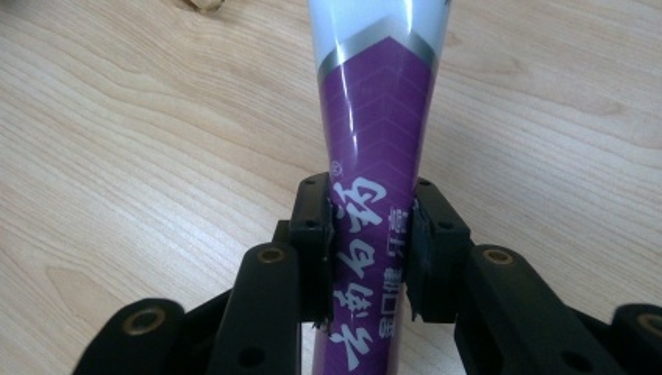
The front-to-back separation from the point at (314, 249) back to the point at (500, 78) is 0.10 meters.
The extra depth of the point at (500, 149) over the point at (420, 91) is 0.09 meters.
The purple-and-white toothpaste tube near (375, 117) sits 0.08 meters from the camera.
